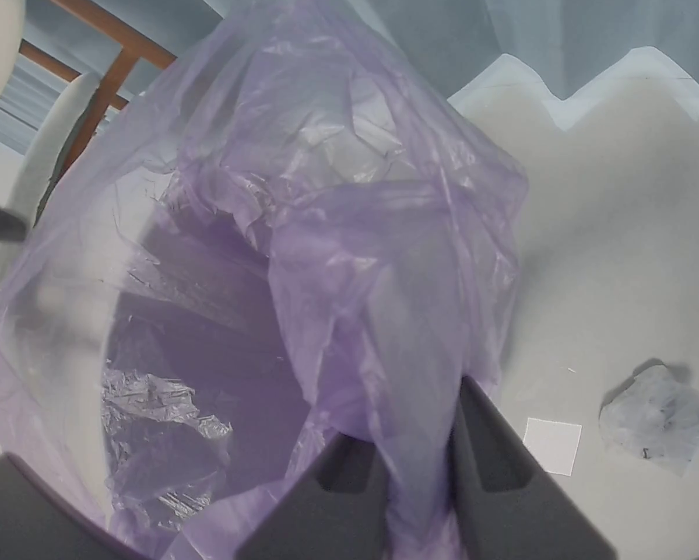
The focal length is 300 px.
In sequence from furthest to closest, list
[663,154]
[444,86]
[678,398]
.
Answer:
[444,86], [663,154], [678,398]

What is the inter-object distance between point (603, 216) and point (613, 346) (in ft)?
0.51

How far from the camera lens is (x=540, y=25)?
0.21m

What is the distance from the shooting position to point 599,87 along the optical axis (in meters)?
0.27

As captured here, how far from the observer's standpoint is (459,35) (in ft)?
0.94

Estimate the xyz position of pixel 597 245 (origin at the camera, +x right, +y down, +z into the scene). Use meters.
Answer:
(0.282, -0.029, 0.272)

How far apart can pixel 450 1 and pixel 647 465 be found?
570 millimetres

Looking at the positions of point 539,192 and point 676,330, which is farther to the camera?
point 539,192

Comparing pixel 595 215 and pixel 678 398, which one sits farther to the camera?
pixel 595 215

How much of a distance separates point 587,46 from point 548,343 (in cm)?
35.6

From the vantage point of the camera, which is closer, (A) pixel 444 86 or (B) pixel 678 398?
(B) pixel 678 398

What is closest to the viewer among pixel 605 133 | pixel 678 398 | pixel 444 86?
pixel 678 398

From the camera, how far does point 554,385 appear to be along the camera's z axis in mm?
286

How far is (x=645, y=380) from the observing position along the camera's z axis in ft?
0.69

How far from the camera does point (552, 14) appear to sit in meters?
0.18

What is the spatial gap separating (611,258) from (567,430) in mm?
202

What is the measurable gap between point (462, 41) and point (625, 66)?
0.26 m

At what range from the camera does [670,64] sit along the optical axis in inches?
7.53

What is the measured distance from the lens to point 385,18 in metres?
0.27

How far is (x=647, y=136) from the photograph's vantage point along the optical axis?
0.23 metres

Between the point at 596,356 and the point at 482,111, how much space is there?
0.38m

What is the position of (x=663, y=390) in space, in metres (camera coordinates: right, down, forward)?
(0.291, 0.128, 0.191)

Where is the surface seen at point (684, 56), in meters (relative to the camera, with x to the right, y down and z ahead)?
(0.423, -0.276, 0.162)
